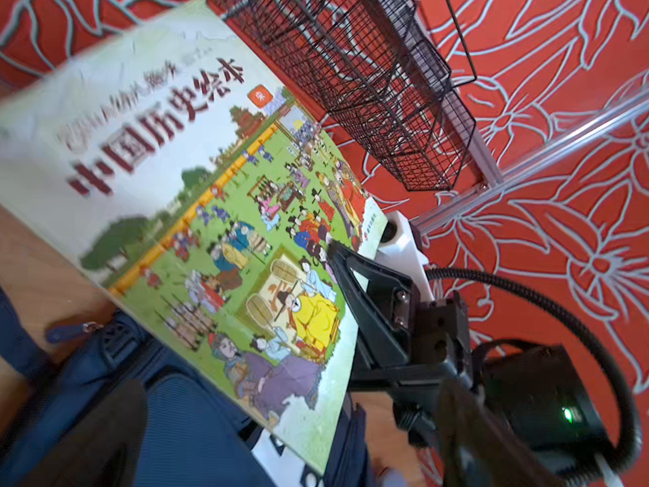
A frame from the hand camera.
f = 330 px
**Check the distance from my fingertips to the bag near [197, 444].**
27.8 cm.

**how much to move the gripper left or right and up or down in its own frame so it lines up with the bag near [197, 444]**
8.2 cm to the left, 23.6 cm down.

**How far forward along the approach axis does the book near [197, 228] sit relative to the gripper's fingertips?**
8.7 cm.

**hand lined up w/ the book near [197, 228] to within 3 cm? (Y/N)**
N.

